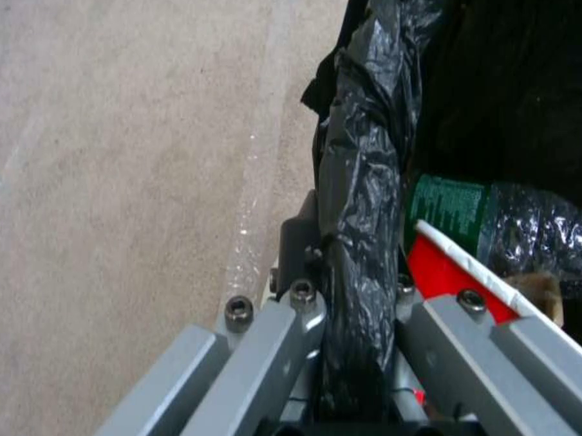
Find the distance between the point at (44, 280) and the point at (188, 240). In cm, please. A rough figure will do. 21
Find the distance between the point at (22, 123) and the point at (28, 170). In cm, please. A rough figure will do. 9
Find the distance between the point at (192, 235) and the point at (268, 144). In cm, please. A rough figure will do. 16
